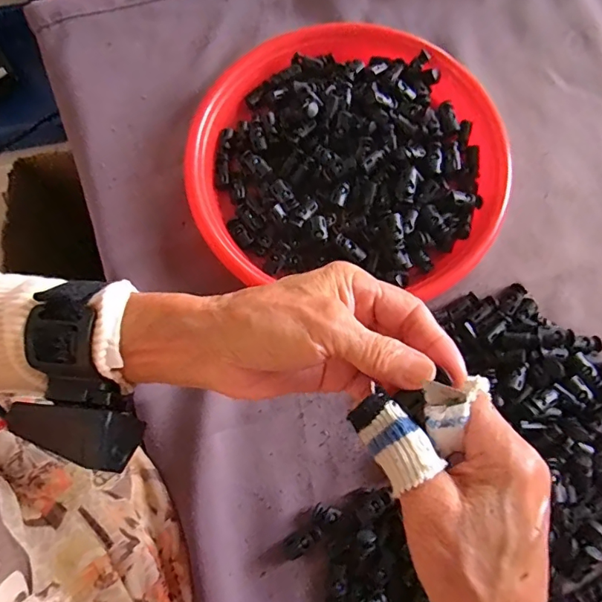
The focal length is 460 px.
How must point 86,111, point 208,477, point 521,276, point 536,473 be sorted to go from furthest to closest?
1. point 86,111
2. point 521,276
3. point 208,477
4. point 536,473

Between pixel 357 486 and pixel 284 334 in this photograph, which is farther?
pixel 357 486

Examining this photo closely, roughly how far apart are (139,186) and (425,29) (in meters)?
0.310

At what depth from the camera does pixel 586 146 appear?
40.1 cm

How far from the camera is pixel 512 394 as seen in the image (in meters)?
0.332

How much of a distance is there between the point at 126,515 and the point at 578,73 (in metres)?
0.515

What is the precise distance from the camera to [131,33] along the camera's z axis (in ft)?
1.443

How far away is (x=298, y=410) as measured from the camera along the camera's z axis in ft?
1.170

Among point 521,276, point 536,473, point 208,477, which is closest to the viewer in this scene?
point 536,473

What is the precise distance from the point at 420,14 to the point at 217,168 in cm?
25.2

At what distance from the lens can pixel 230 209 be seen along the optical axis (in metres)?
0.388

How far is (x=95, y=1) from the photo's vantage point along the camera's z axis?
17.41 inches

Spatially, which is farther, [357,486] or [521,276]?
[521,276]

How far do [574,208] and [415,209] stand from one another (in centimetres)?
14.2

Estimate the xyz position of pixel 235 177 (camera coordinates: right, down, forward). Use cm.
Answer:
(-5.6, -10.5, 39.2)

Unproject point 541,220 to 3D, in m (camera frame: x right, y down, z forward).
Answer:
(0.203, -0.068, 0.391)

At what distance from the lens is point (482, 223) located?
1.205ft

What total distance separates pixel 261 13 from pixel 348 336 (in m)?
0.375

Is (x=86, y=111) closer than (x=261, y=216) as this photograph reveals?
No

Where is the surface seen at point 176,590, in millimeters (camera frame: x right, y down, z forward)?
(-82, 191, 310)

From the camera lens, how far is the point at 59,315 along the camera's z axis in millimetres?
234

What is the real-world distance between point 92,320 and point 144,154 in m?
0.227

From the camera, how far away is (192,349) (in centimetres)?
22.5
